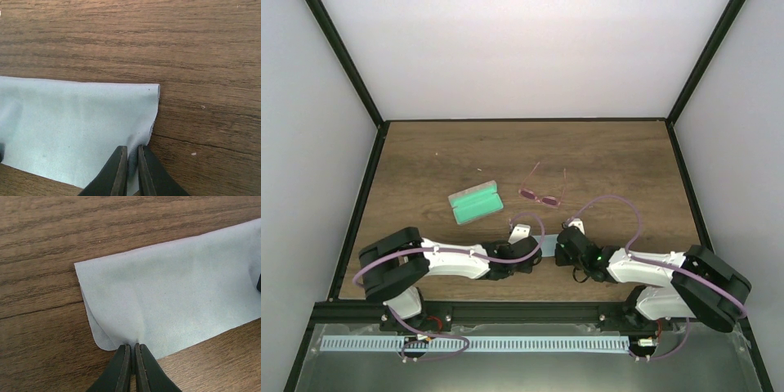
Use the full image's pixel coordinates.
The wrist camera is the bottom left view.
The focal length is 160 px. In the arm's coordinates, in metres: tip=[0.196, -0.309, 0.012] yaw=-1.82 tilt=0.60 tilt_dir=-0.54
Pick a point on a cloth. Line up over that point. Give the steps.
Cloth: pixel (175, 294)
Spot straight below the gripper: (132, 352)
Offset right in the picture ≈ 0.030 m
Offset up in the picture ≈ 0.036 m
Picture right, in the arm's axes = (cos(yaw), sin(yaw)) = (cos(-1.82), sin(-1.82)) = (-0.247, -0.969)
Picture up, in the arm's axes = (-sin(yaw), cos(yaw)) = (0.969, -0.247)
Move = offset right × picture right + offset up × picture up = 0.030 × (-0.247, -0.969) + 0.036 × (0.969, -0.247) = (0.027, -0.038) m
New position = tip + move = (0.196, -0.309) + (0.027, -0.038) = (0.223, -0.347) m
Distance to move = √(0.027² + (-0.038)²) = 0.047 m
Lined up before moving (within 0.02 m)? 0.047 ≥ 0.02, so no
